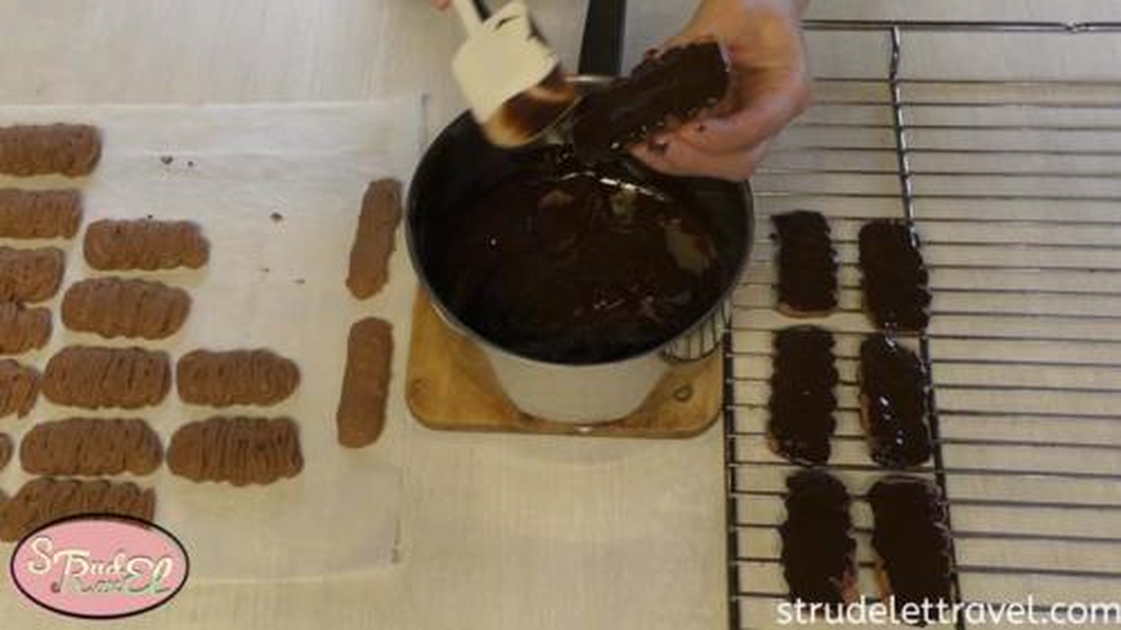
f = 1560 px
distance from the gingerbread biscuit located at (90,447) to the cookie with chocolate drizzle located at (911,541): 44cm.
closer: pixel (346,3) or the gingerbread biscuit located at (90,447): The gingerbread biscuit located at (90,447).
pixel (534,205) depth from viewpoint: 87cm.
front-most of pixel (649,274), pixel (366,68): Pixel (649,274).
the cookie with chocolate drizzle located at (911,541) z distance from camera: 79cm.
